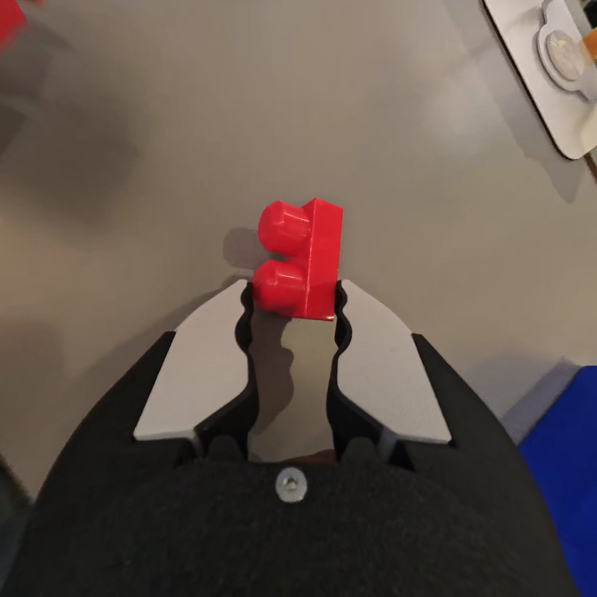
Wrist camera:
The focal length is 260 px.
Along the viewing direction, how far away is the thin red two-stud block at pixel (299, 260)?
I'd estimate 14.0cm.
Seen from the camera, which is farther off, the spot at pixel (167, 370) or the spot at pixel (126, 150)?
The spot at pixel (126, 150) is further.
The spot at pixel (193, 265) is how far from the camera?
Roughly 16.1cm from the viewpoint.
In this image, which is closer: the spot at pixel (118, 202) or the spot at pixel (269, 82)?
The nearer one is the spot at pixel (118, 202).
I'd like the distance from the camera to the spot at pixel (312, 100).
The camera is 20.8cm from the spot at pixel (312, 100).
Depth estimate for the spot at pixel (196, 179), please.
Roughly 16.9cm from the viewpoint.
